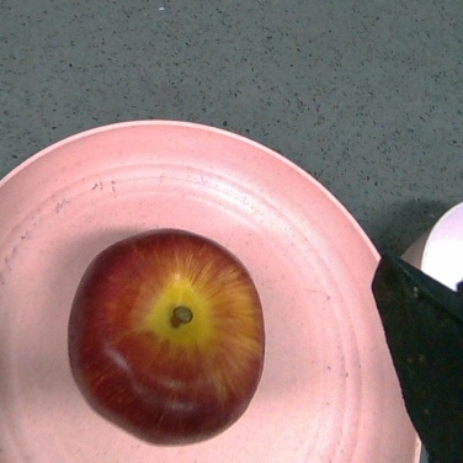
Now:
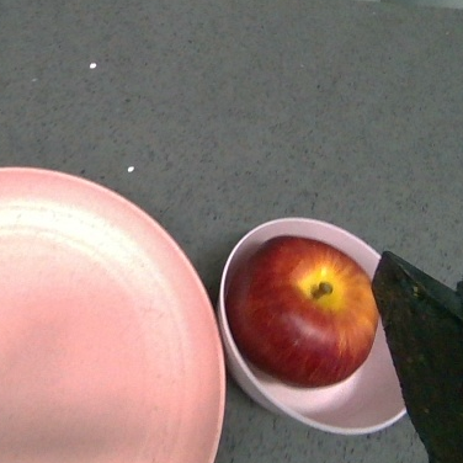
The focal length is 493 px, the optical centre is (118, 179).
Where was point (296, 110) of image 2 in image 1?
[461, 54]
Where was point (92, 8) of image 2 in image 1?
out of view
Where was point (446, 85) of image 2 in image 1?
out of view
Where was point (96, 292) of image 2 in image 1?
[254, 270]
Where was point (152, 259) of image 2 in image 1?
[320, 235]
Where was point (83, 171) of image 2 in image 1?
[225, 123]
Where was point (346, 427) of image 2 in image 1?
out of view
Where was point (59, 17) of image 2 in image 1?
out of view
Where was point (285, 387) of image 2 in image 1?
out of view
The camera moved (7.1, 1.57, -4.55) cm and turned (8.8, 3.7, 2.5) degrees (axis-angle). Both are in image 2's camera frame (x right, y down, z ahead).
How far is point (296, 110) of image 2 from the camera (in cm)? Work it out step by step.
Match in image 1: (461, 54)
Lens distortion: too large to triangulate
Depth by eye ≈ 43.3 cm
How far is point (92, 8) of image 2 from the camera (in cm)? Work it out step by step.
Match in image 1: out of view, so can't triangulate
Depth by eye ≈ 46.4 cm
